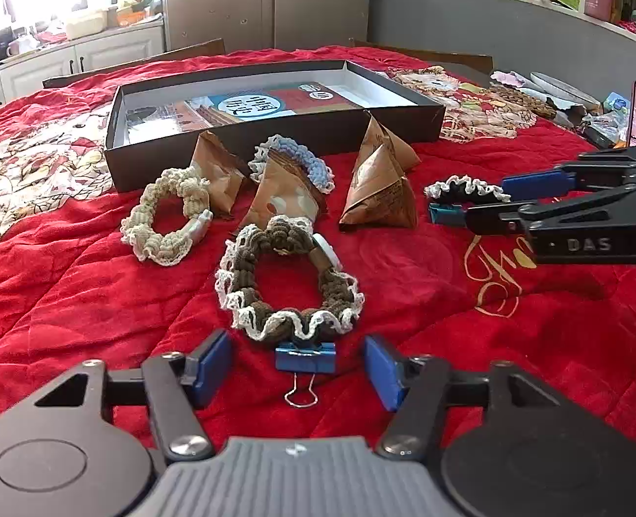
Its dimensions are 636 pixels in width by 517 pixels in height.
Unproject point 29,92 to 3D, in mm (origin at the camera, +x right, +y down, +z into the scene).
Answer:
(-1436, -832, 1260)

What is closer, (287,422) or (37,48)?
(287,422)

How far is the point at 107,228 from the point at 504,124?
0.50 metres

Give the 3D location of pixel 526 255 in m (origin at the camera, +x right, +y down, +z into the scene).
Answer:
(0.146, -0.001, 0.226)

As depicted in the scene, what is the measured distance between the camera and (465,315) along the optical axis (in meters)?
0.18

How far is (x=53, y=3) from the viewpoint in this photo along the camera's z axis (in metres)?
1.30

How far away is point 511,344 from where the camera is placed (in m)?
0.17

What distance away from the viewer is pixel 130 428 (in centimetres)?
12.6

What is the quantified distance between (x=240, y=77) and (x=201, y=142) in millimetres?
259

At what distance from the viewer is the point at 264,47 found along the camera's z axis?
1.38 meters

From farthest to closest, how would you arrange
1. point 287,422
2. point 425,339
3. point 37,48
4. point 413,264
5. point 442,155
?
point 37,48, point 442,155, point 413,264, point 425,339, point 287,422

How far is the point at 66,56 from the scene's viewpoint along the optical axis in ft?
4.14

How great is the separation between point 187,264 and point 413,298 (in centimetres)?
12.8

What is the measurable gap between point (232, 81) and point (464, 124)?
0.30 m

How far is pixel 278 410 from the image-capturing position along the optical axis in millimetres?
141

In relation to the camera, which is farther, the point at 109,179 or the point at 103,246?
the point at 109,179

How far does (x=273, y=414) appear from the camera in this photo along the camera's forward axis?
139mm

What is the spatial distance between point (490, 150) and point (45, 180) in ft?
1.50

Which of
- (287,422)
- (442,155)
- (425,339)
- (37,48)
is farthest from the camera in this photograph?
(37,48)

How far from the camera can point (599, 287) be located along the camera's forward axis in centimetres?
20.1

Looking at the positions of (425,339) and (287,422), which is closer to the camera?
(287,422)

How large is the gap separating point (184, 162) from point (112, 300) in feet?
0.43

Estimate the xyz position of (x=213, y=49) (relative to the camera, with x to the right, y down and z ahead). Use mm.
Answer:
(-250, -510, 760)
